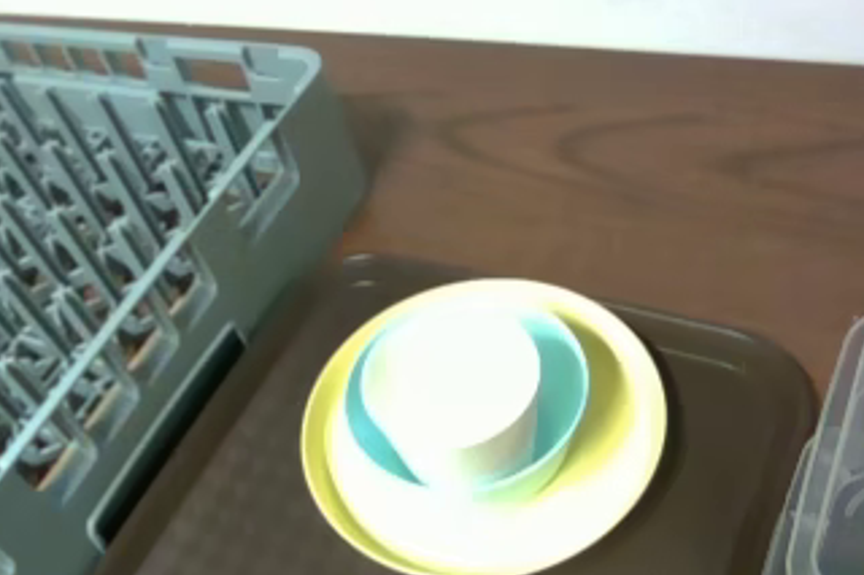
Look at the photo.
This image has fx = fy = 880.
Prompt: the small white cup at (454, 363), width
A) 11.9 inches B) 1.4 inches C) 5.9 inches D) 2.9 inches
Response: D)

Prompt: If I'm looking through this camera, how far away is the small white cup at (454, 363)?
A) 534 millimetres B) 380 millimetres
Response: B)

